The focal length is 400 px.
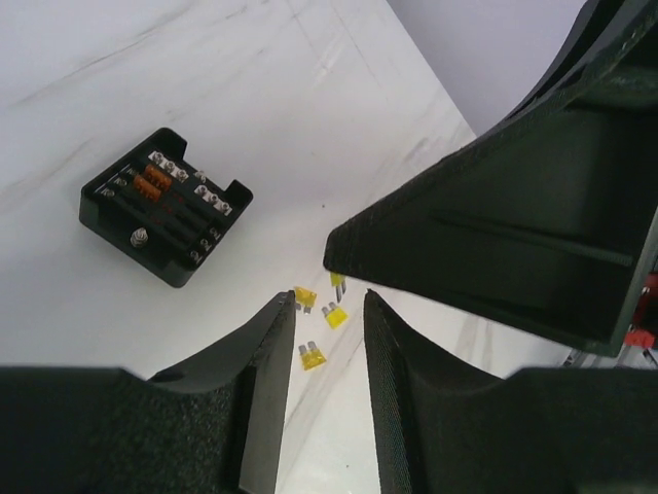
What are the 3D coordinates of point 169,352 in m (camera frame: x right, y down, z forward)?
(-0.104, 0.067, 0.260)

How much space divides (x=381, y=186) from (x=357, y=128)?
8.2cm

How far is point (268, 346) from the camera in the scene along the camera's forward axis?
0.093 metres

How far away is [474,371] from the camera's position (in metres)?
0.078

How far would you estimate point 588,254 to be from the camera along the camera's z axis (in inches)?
3.72

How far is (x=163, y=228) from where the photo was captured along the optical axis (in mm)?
268

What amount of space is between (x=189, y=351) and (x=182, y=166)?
13.7 cm

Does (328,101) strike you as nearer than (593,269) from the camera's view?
No

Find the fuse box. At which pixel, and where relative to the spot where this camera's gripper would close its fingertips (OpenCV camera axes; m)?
(165, 206), offset (-0.106, -0.047, 0.126)

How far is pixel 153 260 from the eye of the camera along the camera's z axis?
0.267 meters

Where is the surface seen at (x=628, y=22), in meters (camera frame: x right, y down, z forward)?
(0.063, -0.048, 0.084)

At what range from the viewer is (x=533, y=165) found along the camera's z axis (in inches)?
3.83

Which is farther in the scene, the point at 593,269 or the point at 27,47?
the point at 27,47

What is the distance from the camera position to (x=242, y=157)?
0.365 meters

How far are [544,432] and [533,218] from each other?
8.0 centimetres

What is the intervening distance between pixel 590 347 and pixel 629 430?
0.073m

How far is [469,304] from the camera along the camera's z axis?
10.6 cm

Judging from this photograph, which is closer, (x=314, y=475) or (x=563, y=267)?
(x=563, y=267)
